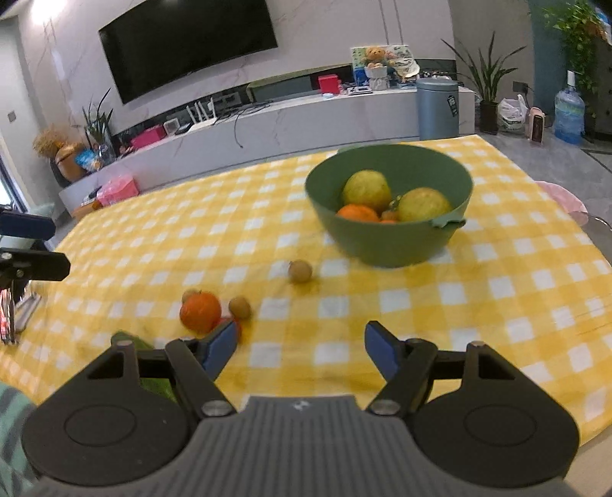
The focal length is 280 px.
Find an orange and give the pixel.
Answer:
(358, 213)

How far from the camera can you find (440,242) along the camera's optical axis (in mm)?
266

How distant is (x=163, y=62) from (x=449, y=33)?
1.93 m

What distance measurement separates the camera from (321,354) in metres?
0.25

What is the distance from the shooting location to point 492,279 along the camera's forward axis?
0.26 meters

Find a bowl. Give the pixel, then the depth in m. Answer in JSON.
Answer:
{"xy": [390, 229], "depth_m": 0.243}

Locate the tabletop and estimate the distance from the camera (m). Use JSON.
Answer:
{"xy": [497, 306], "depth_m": 0.233}

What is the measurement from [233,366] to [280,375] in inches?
1.93

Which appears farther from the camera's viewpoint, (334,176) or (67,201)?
(67,201)

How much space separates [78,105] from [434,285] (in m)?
2.71

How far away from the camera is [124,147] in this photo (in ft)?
6.28

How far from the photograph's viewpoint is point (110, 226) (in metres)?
0.58

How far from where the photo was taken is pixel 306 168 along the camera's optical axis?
54.0 centimetres

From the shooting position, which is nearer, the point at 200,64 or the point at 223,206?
the point at 223,206

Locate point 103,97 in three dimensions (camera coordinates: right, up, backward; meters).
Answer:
(-1.546, 1.258, -1.572)

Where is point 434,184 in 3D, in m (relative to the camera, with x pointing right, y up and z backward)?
(0.177, 0.098, -0.344)

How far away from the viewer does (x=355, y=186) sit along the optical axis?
1.153 feet

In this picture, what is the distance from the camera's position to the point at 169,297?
34.4 cm

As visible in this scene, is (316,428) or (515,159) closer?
(316,428)

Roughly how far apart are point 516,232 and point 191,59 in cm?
196.6
